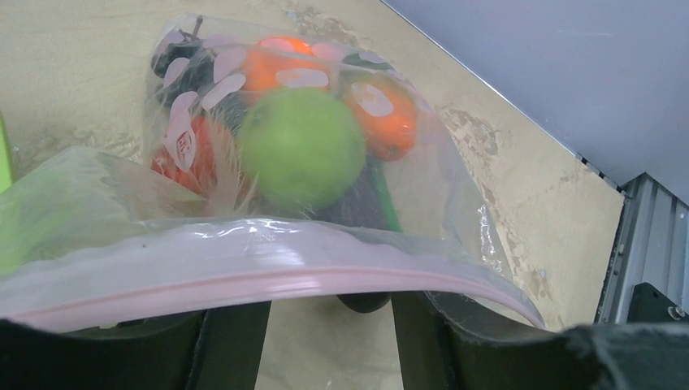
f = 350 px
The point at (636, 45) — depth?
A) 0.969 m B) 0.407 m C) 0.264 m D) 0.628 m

B)

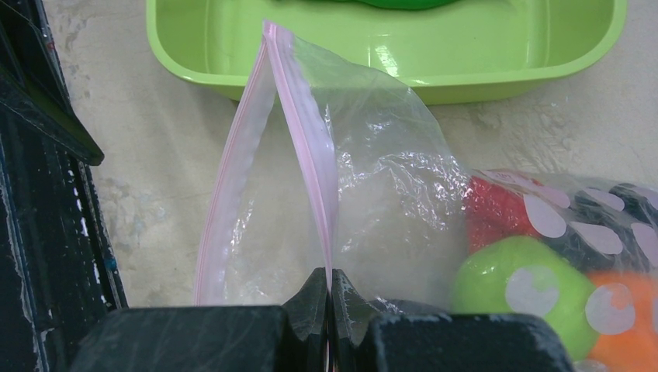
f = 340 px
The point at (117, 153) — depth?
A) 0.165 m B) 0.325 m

B)

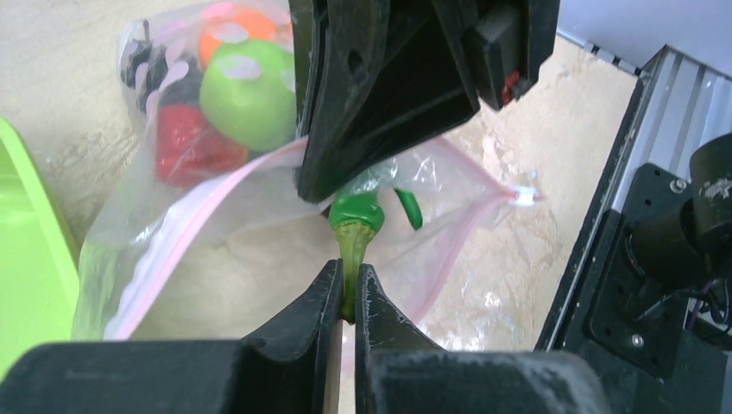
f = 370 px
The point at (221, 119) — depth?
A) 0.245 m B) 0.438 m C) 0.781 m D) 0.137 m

A)

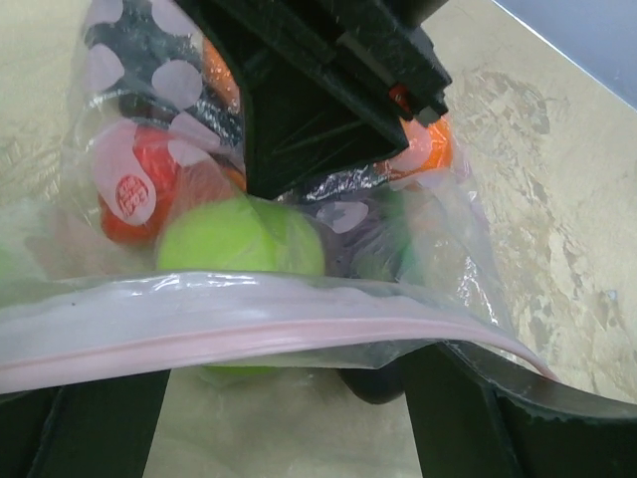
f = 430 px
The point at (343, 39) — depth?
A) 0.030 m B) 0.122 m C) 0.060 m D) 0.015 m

B)

